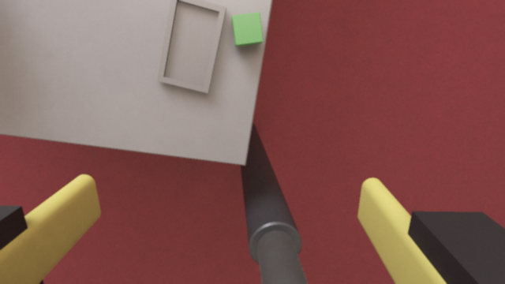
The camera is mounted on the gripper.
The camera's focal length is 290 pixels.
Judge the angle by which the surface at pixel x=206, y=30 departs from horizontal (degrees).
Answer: ~0°
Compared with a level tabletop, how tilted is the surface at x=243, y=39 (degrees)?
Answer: ~0°
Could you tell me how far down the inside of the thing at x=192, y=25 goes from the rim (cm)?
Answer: ~0.8 centimetres
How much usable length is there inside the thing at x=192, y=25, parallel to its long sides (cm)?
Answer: ~10.2 centimetres
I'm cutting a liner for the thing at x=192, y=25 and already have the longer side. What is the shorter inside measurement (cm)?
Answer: ~5.7 centimetres
